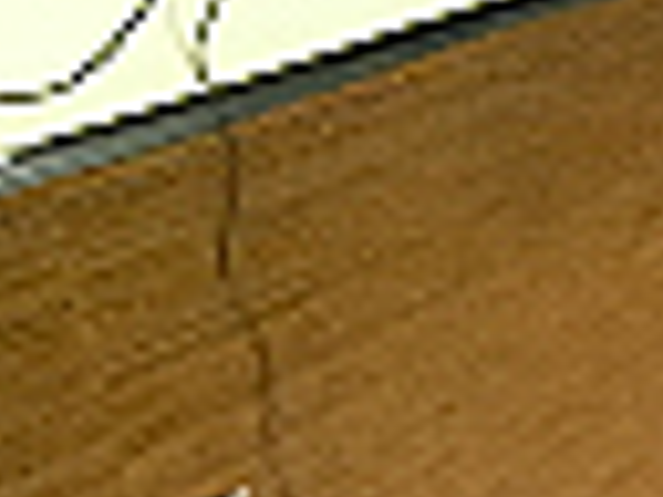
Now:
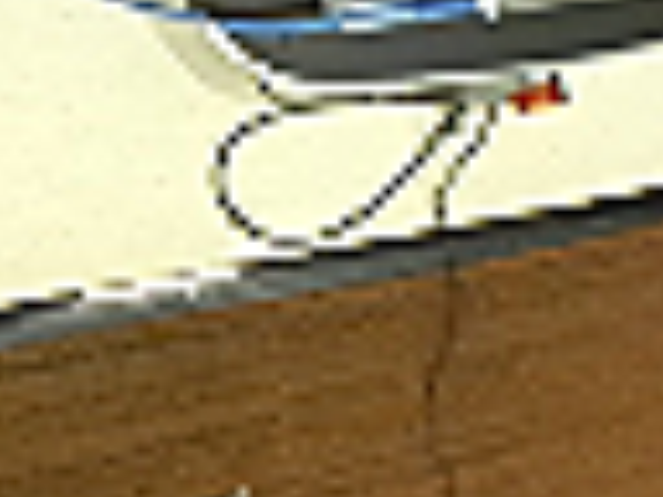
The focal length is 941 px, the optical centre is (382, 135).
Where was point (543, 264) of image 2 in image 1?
[315, 110]
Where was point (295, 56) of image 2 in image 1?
out of view
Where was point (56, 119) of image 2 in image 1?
out of view
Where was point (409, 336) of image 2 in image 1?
[192, 200]
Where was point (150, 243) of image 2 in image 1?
out of view
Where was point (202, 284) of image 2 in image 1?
out of view
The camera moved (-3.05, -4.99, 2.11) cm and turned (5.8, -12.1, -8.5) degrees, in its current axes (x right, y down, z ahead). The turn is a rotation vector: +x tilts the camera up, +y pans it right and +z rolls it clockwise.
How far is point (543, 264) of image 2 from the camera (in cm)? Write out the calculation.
In image 1: (315, 110)
Lens distortion: small
Corrected for the turn = (315, 110) rotated by (-5.8, 12.1, 8.5) degrees = (512, 211)
Shift in y = 211 - 264 = -53 px
Pixels from centre = 211 - 135 = 76 px
Depth = (focal length * move down - pixels from centre * move ahead) / shift = (941 * (-4.99) - 76 * 2.11) / (-53) = (-4695.59 - 160.36) / (-53) = -4855.95 / (-53) = 91.6 cm
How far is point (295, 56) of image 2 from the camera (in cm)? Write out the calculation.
In image 1: out of view, so can't triangulate
Depth: about 38.8 cm
